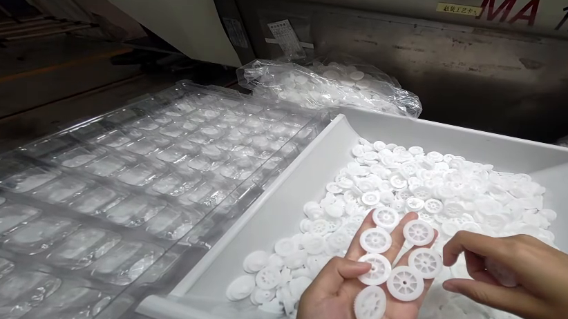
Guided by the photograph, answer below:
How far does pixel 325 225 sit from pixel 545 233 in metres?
0.328

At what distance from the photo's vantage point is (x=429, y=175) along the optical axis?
1.028 feet

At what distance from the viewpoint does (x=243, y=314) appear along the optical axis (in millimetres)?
266

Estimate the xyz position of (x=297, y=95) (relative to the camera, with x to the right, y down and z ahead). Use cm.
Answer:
(2.4, -16.6, 44.9)

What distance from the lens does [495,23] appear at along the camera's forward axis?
269mm

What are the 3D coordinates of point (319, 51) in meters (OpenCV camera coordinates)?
(0.073, -0.319, 0.496)

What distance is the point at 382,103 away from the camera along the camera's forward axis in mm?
378

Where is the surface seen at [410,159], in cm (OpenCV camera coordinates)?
(22.5, 0.0, 36.6)

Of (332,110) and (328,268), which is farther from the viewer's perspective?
(332,110)

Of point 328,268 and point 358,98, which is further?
point 358,98

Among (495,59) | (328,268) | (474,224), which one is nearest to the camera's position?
(328,268)

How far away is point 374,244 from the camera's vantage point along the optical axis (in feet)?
0.593

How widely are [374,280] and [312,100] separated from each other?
0.372m

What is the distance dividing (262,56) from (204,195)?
0.457 metres

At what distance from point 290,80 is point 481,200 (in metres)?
0.443

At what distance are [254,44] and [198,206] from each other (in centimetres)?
49.1

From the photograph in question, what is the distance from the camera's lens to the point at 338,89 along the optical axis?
1.282 feet

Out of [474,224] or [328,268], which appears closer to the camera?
[328,268]

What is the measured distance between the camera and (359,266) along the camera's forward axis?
158 mm

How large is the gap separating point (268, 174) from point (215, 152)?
0.331ft

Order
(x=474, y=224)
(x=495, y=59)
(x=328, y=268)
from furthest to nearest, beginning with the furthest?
(x=495, y=59) > (x=474, y=224) > (x=328, y=268)

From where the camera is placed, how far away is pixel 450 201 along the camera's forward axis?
0.876ft

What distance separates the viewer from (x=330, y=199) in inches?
13.50
